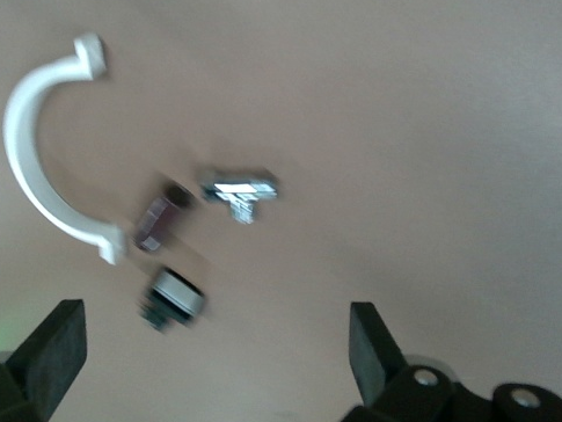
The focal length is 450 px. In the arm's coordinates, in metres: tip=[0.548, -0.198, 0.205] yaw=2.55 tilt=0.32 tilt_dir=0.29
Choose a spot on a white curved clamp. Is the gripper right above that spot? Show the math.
White curved clamp: at (22, 150)
Going straight down, the gripper lands at: (287, 148)
Offset right in the image ≈ -0.236 m
Offset up in the image ≈ -0.011 m
Image right, in the arm's axes = (cos(yaw), sin(yaw)) = (cos(2.55), sin(2.55)) = (-0.830, 0.558)
Image up, in the arm's axes = (-sin(yaw), cos(yaw)) = (-0.558, -0.830)
Move = offset right · image right + offset up · image up = -0.236 · (-0.830, 0.558) + (-0.011) · (-0.558, -0.830) = (0.202, -0.123) m
Target = tip + move = (0.548, -0.198) + (0.202, -0.123) = (0.750, -0.321) m
Length of the move = √(0.202² + (-0.123)²) = 0.237 m
Lined up (within 0.02 m)? 0.237 ≥ 0.02, so no
